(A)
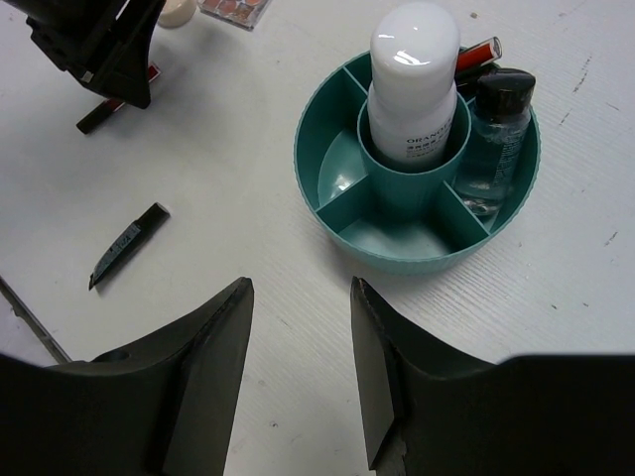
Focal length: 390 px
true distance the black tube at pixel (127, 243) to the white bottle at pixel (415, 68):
29.8 centimeters
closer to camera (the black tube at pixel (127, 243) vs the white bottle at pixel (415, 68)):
the white bottle
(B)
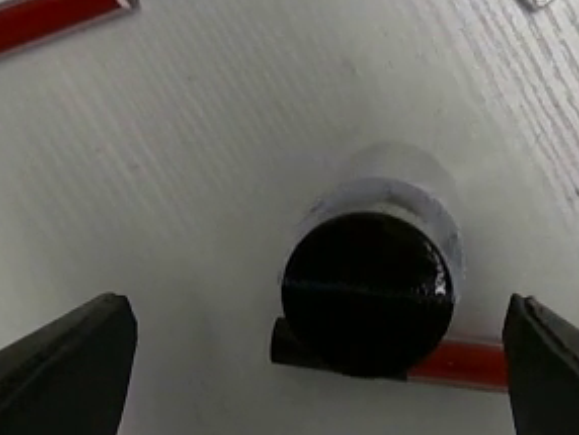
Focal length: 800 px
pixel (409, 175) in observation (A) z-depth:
21.2 centimeters
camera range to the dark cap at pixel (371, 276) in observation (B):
13.1 centimeters
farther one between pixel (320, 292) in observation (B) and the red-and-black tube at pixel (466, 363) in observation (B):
the red-and-black tube at pixel (466, 363) in observation (B)
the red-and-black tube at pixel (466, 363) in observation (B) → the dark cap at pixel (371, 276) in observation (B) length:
9.6 centimeters
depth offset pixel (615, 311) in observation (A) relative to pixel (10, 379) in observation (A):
24.6 centimeters
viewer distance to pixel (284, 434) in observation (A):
30.6 centimeters
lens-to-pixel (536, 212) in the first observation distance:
30.7 centimeters
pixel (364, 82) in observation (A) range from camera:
27.6 centimeters
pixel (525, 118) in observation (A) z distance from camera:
22.1 centimeters
